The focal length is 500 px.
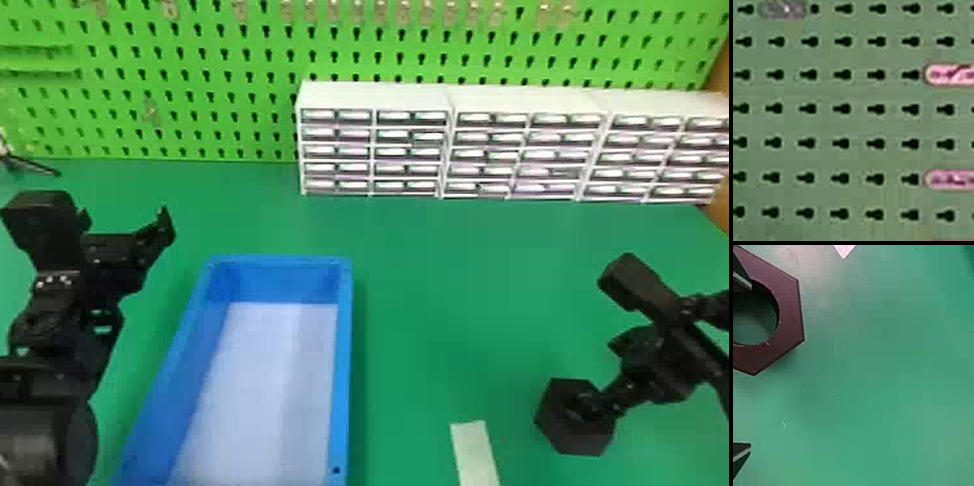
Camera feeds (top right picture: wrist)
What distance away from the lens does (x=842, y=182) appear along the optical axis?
744mm

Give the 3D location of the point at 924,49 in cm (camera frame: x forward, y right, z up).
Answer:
(71.9, 10.4, 10.3)

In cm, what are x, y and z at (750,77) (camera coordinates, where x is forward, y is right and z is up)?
(74.5, -15.0, 6.4)

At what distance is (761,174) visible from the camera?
73.2cm

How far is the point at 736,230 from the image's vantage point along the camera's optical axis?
2.397 ft

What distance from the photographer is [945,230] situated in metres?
0.698

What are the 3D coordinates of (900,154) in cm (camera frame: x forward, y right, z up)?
(71.2, 6.9, -4.7)

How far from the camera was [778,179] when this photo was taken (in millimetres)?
756

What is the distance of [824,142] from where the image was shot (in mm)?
726

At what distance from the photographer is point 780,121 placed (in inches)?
28.94

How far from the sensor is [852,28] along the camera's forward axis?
733 millimetres

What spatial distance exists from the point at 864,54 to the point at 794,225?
0.868 feet

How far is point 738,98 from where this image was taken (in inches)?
29.29

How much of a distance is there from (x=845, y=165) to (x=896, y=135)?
0.277 feet
